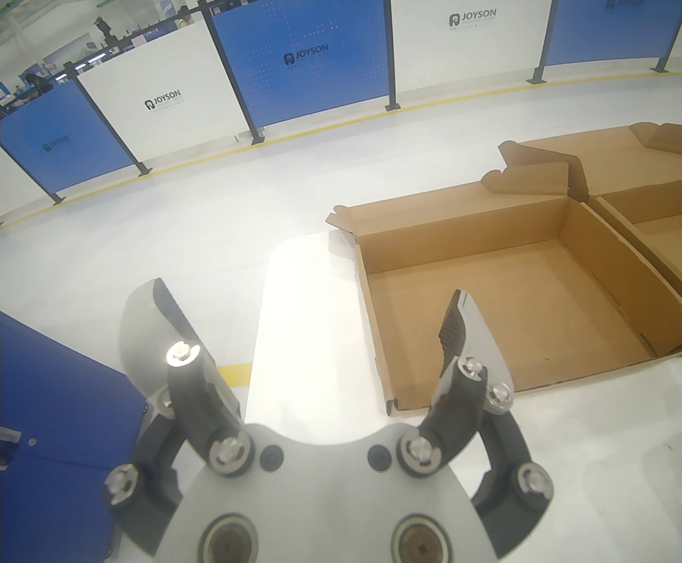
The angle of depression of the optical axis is 49 degrees.
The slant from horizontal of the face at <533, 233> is 77 degrees.
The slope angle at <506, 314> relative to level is 1 degree.
